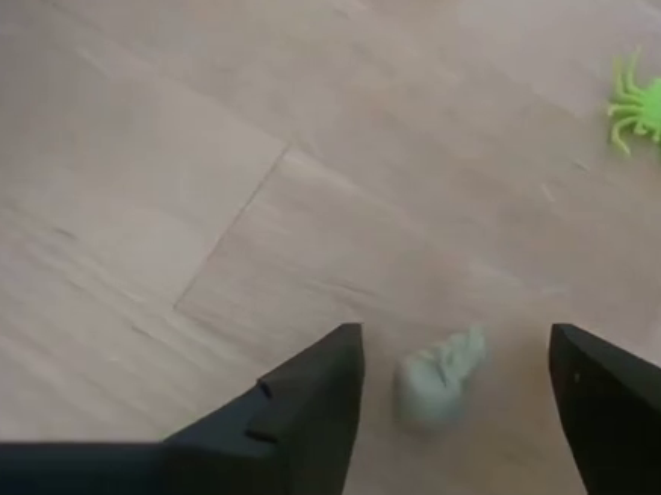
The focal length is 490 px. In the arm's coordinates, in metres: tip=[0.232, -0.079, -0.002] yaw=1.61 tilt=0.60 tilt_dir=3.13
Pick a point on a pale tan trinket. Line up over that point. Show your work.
Pale tan trinket: at (439, 380)
Spot straight below the gripper: (447, 344)
Gap right in the image ≈ -0.001 m
Gap up in the image ≈ -0.009 m
Image right, in the arm's axes = (cos(yaw), sin(yaw)) = (cos(1.61), sin(1.61)) = (-0.039, 0.999)
Image up, in the arm's axes = (-sin(yaw), cos(yaw)) = (-0.999, -0.039)
Move = gap right * image right + gap up * image up = -0.001 * (-0.039, 0.999) + (-0.009) * (-0.999, -0.039) = (0.009, -0.001) m
New position = tip + move = (0.232, -0.079) + (0.009, -0.001) = (0.241, -0.080) m
Length of the move = sqrt(0.009^2 + (-0.001)^2) = 0.009 m
Lined up to begin with (within 0.02 m)? 0.009 < 0.02, so yes
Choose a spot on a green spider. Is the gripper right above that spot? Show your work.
Green spider: at (654, 109)
Spot straight below the gripper: (447, 344)
Gap right in the image ≈ 0.059 m
Gap up in the image ≈ 0.065 m
Image right, in the arm's axes = (cos(yaw), sin(yaw)) = (cos(1.61), sin(1.61)) = (-0.039, 0.999)
Image up, in the arm's axes = (-sin(yaw), cos(yaw)) = (-0.999, -0.039)
Move = gap right * image right + gap up * image up = 0.059 * (-0.039, 0.999) + 0.065 * (-0.999, -0.039) = (-0.067, 0.056) m
New position = tip + move = (0.232, -0.079) + (-0.067, 0.056) = (0.165, -0.023) m
Length of the move = sqrt((-0.067)^2 + 0.056^2) = 0.087 m
Lined up (within 0.02 m)? 0.087 >= 0.02, so no
